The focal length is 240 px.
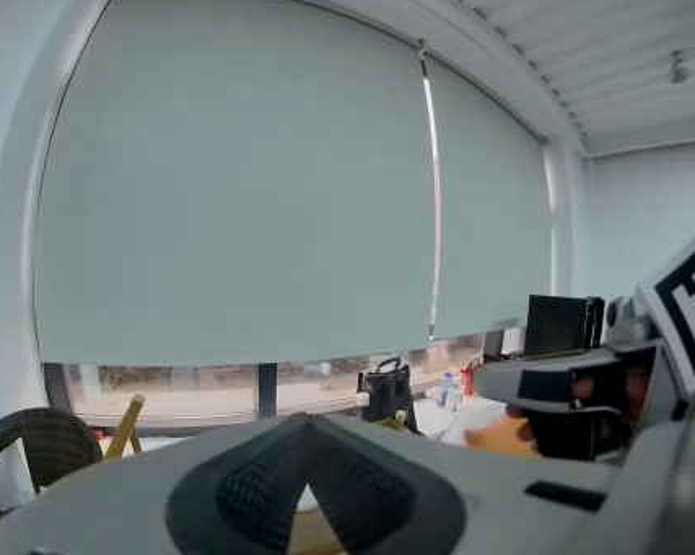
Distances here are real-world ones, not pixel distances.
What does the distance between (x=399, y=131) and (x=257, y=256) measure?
0.949m

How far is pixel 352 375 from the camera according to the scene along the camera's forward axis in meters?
1.295

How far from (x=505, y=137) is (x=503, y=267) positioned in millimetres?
1075

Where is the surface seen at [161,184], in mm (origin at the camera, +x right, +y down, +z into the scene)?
(-621, -335, 673)

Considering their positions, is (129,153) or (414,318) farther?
(414,318)

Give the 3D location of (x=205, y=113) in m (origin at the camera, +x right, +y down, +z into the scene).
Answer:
(-0.502, -0.634, 0.735)

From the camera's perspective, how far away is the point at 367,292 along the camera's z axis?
106.5 cm

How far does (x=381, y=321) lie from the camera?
3.628 feet

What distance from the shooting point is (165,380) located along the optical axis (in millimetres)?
856

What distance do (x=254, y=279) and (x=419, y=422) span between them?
3.468 feet

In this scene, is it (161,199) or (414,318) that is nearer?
(161,199)

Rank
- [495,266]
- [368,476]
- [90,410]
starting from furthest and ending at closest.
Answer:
[495,266]
[90,410]
[368,476]

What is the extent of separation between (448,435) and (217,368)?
1090 mm

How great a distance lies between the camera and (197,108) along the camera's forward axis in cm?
72.0

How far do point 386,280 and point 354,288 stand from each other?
17.3cm

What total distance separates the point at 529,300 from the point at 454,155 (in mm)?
990

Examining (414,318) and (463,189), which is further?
(463,189)

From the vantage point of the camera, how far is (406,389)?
3.498 feet

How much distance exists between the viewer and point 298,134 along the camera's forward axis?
2.999 feet

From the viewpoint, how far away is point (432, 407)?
1.279m

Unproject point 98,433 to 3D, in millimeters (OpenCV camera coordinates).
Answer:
(-974, 630, 561)

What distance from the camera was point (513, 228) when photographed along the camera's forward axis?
67.96 inches

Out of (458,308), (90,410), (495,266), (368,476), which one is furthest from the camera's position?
(495,266)
